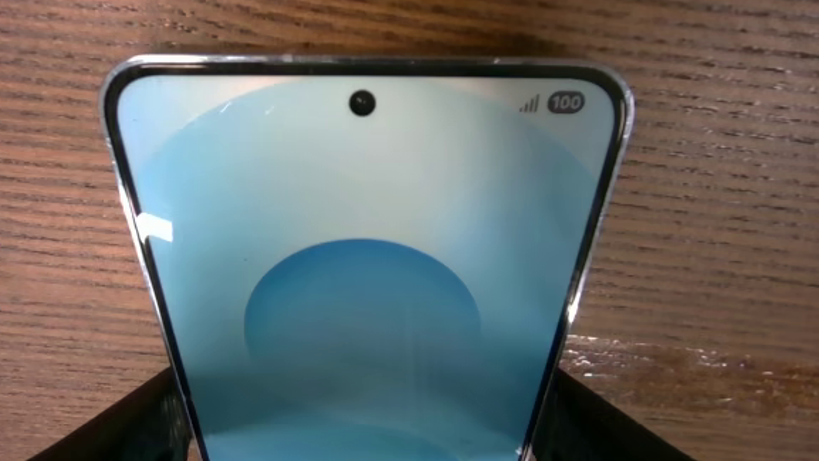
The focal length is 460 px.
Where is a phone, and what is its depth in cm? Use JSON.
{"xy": [366, 195], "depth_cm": 6.3}
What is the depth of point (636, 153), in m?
0.072
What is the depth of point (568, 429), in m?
0.077
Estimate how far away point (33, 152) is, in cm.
7.2
